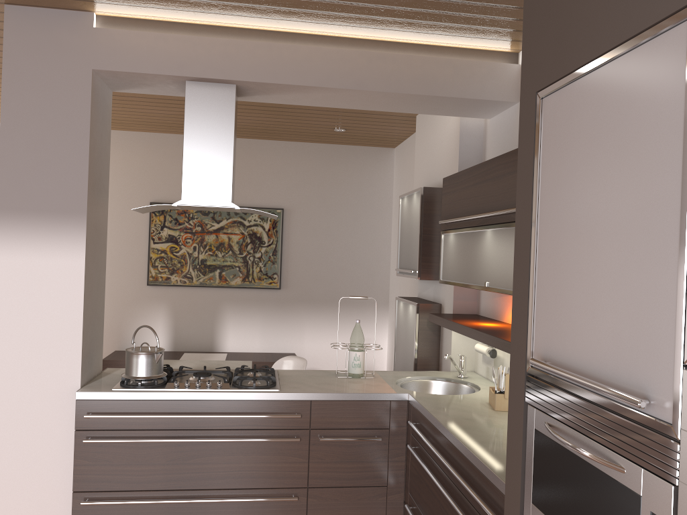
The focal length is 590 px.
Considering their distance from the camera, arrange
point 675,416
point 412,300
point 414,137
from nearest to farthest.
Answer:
point 675,416 → point 412,300 → point 414,137

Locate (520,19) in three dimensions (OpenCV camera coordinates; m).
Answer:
(0.81, -1.09, 2.74)

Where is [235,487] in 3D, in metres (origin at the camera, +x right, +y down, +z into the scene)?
(-0.52, 1.11, 2.87)

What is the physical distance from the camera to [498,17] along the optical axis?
2.72m

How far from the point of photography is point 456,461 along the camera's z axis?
226 centimetres

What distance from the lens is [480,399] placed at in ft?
9.55

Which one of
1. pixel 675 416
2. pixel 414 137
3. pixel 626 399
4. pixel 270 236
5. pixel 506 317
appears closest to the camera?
pixel 675 416

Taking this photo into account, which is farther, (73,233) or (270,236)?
(270,236)

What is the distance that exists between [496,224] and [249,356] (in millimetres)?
3558

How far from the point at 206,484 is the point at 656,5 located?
2.64 m

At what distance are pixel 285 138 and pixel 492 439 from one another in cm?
411

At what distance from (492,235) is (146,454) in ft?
6.25

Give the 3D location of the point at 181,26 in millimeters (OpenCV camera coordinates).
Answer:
(-796, -1136, 2924)

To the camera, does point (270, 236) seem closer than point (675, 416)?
No

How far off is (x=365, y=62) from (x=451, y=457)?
76.1 inches

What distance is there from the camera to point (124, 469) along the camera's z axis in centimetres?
280

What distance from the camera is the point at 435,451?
241cm

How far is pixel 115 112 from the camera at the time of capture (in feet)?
16.1

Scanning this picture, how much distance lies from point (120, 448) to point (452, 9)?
8.30 ft

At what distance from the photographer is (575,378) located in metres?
1.32

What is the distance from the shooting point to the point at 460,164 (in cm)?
362

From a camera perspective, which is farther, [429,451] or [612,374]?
[429,451]

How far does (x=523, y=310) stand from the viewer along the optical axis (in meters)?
1.65
